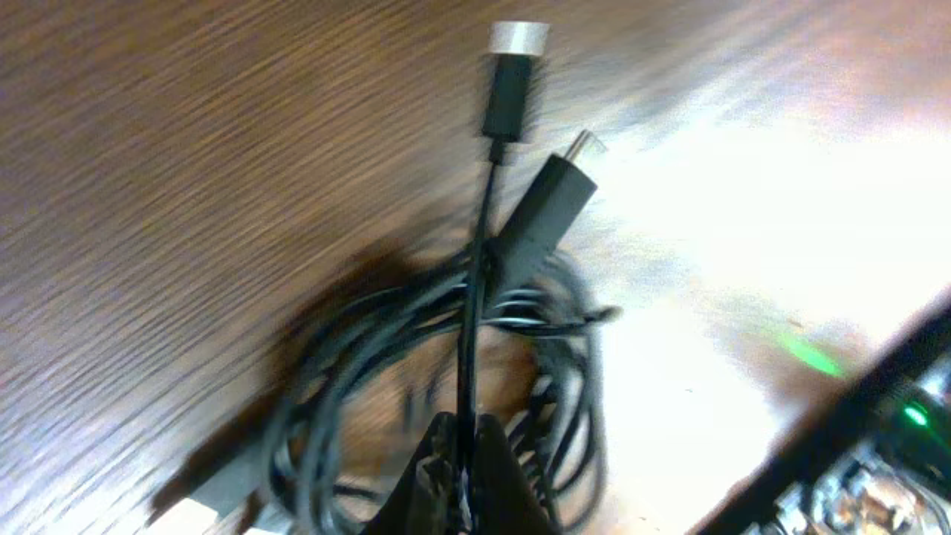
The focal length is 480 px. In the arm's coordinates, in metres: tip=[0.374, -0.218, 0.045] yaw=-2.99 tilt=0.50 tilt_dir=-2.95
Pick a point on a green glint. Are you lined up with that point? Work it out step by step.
Green glint: pixel (797, 347)
Where the gripper would land: (389, 322)
Error right in the picture ≈ 0.267 m
Error up in the picture ≈ -0.100 m
Picture right, in the arm's axes = (cos(yaw), sin(yaw)) = (cos(-2.99), sin(-2.99)) = (-0.989, -0.151)
Picture up, in the arm's axes = (-sin(yaw), cos(yaw)) = (0.151, -0.989)
Move = error right × picture right + error up × picture up = 0.267 × (-0.989, -0.151) + (-0.100) × (0.151, -0.989) = (-0.279, 0.059) m
Target = tip + move = (0.374, -0.218) + (-0.279, 0.059) = (0.095, -0.159) m
Length of the move = √((-0.279)² + 0.059²) = 0.285 m
Lined up (within 0.02 m)? 0.285 ≥ 0.02, so no
